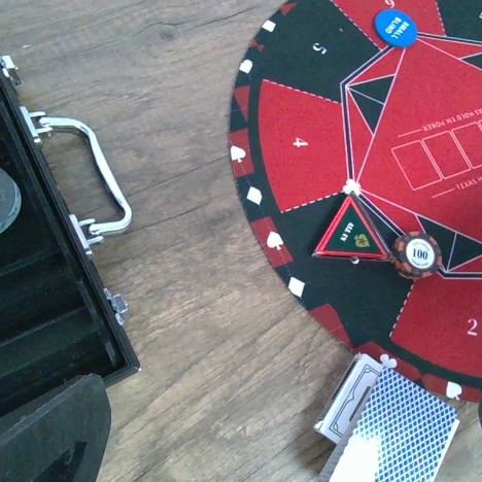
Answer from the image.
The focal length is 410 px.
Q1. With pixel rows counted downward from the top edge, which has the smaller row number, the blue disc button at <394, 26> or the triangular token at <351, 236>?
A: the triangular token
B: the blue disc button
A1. B

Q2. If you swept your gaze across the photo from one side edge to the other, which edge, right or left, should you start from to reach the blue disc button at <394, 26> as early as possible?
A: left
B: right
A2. B

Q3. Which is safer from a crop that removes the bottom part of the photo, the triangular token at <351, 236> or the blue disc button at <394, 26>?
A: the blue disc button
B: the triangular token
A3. A

